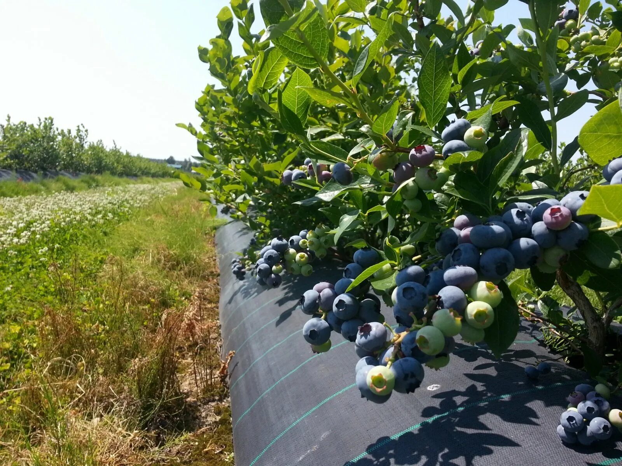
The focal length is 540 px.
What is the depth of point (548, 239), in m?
0.25
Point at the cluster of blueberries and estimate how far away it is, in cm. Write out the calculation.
Location: (412, 317)
Edge pixels: (303, 328), (494, 319)
Size in the image = sqrt((494 - 303)**2 + (328 - 319)**2) = 191 px
Actual size ~ 8.9 cm
Depth = focal length * actual size / size in the image = 540 * 8.9 / 191 = 25.2 cm
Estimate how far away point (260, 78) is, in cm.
32.4
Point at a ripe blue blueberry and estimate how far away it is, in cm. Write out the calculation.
Location: (496, 263)
Edge pixels: (480, 272), (513, 256)
Size in the image = sqrt((513 - 480)**2 + (272 - 256)**2) = 37 px
Actual size ~ 1.7 cm
Depth = focal length * actual size / size in the image = 540 * 1.7 / 37 = 24.8 cm
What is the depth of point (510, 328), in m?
0.27
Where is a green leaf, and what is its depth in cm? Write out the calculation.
Location: (434, 85)
Edge pixels: (433, 127), (435, 42)
Size in the image = sqrt((435 - 433)**2 + (127 - 42)**2) = 85 px
Actual size ~ 4.5 cm
Depth = focal length * actual size / size in the image = 540 * 4.5 / 85 = 28.6 cm
